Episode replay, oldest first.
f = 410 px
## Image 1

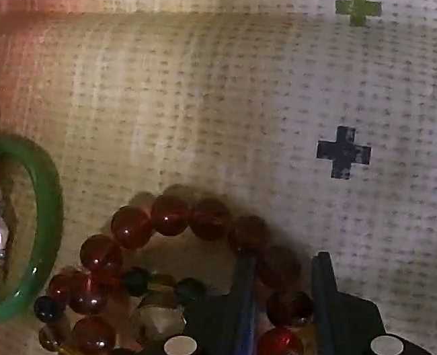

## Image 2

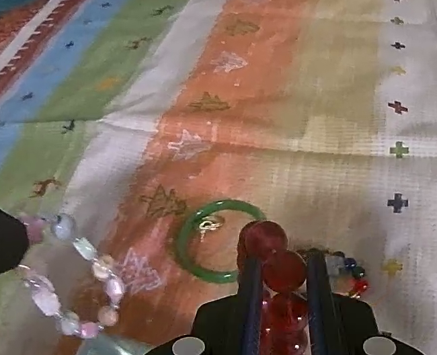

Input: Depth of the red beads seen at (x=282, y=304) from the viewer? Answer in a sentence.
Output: The distance between the lens and the red beads seen at (x=282, y=304) is 4.7 inches.
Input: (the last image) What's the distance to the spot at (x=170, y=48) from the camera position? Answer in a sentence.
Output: The camera sees the spot at (x=170, y=48) at a depth of 19.7 inches.
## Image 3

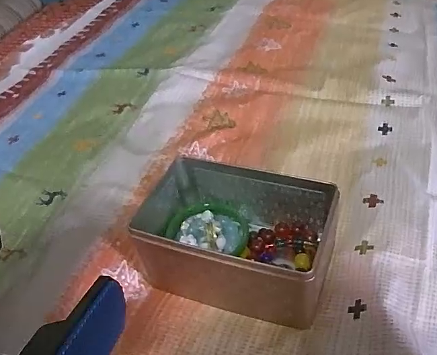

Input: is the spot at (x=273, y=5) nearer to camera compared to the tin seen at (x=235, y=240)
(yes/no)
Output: no
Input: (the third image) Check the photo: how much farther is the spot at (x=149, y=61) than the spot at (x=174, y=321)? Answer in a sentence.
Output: The difference in camera distance, the spot at (x=149, y=61) minus the spot at (x=174, y=321), is 12.1 inches.
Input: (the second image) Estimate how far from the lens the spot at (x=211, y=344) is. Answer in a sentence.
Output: Relative to the camera, the spot at (x=211, y=344) sits at a depth of 3.2 inches.
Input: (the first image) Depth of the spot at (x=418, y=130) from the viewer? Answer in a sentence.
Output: The range from the camera to the spot at (x=418, y=130) is 4.6 inches.
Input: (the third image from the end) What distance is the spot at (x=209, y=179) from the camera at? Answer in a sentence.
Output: The spot at (x=209, y=179) has a depth from the camera of 5.1 inches.
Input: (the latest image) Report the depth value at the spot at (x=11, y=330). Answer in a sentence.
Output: Looking through the camera, the spot at (x=11, y=330) is about 11.8 inches away.
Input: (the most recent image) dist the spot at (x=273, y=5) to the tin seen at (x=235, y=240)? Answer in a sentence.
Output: Going straight from the spot at (x=273, y=5) to the tin seen at (x=235, y=240) covers 20.3 inches.
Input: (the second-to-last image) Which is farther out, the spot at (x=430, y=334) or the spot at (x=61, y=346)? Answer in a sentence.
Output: Ranking the spot at (x=430, y=334) and the spot at (x=61, y=346) by depth, the farther comes out as the spot at (x=61, y=346).
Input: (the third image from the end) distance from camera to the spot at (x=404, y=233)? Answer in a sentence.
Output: The spot at (x=404, y=233) sits 4.3 inches from the camera.
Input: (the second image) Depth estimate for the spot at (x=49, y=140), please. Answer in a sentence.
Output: Seen from the camera, the spot at (x=49, y=140) lies at a depth of 17.2 inches.
